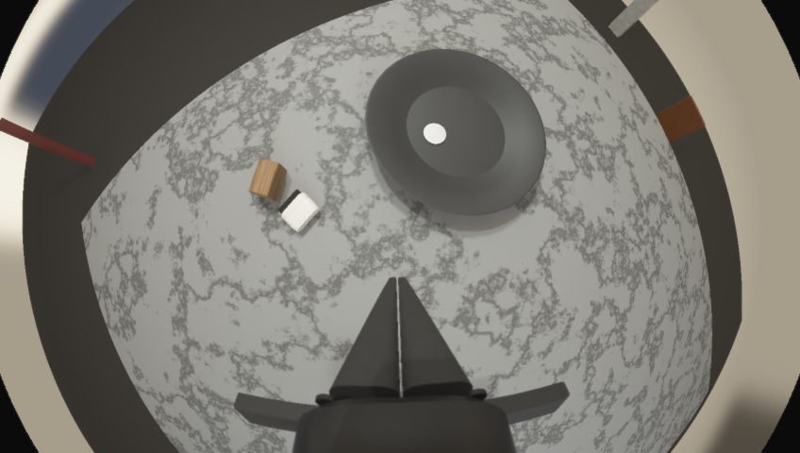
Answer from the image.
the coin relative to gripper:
Right by 0.04 m, then up by 0.05 m, then forward by 0.18 m
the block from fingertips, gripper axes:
Left by 0.12 m, then up by 0.02 m, then forward by 0.12 m
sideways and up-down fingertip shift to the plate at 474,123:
Right by 0.09 m, then up by 0.06 m
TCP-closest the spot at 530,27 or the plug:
The plug
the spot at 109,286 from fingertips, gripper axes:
Left by 0.42 m, then down by 0.09 m, then forward by 0.07 m
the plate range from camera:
0.26 m
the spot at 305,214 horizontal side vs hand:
Left
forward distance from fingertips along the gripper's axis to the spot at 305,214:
0.12 m
